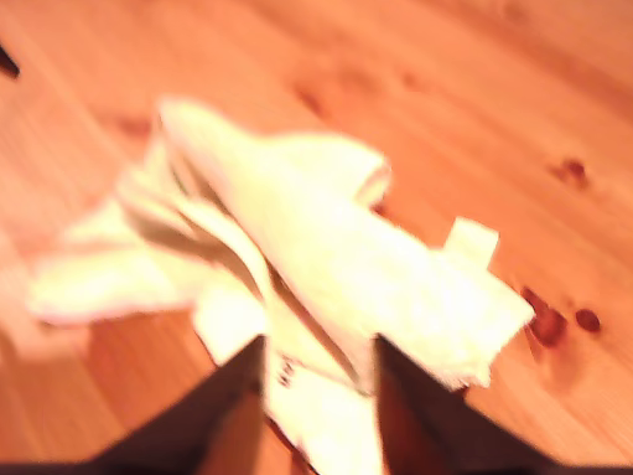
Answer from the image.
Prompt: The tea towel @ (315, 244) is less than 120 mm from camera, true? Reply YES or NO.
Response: NO

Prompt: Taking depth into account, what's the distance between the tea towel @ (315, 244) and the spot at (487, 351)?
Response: Straight line: 96 mm.

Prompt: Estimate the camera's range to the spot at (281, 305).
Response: 333 mm.

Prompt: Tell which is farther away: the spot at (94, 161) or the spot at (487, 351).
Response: The spot at (94, 161) is further.

